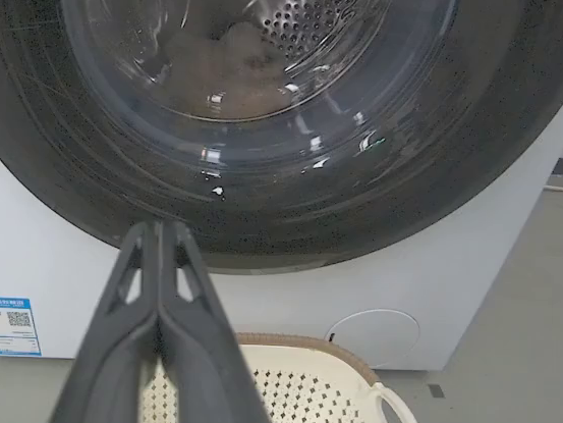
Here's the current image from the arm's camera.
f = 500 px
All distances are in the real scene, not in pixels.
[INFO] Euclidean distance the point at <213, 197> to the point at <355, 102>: 160 mm
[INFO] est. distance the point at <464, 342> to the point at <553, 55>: 509 mm
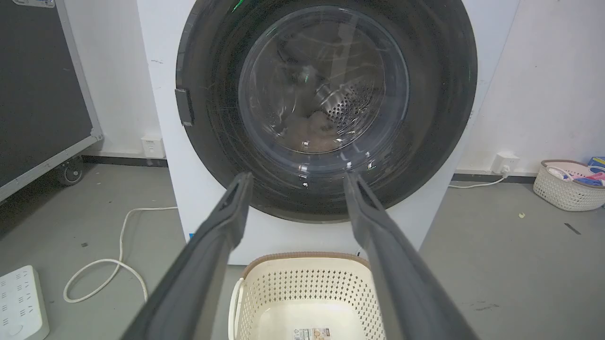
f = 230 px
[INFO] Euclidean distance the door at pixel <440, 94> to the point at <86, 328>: 880 mm
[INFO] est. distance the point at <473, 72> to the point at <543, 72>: 965 mm
